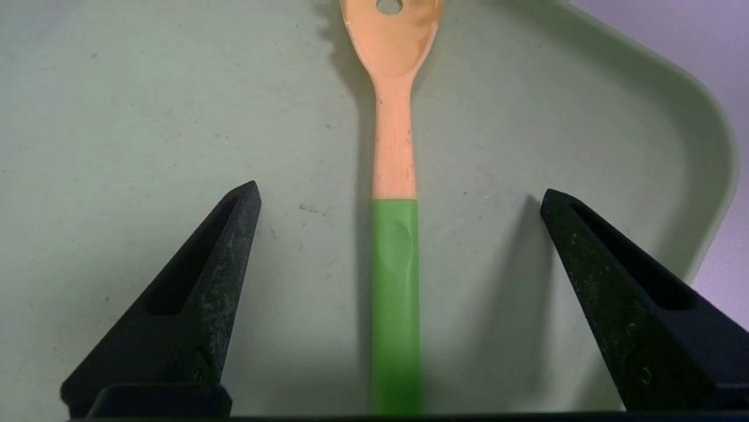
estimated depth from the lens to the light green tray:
130 mm
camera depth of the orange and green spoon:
126 mm
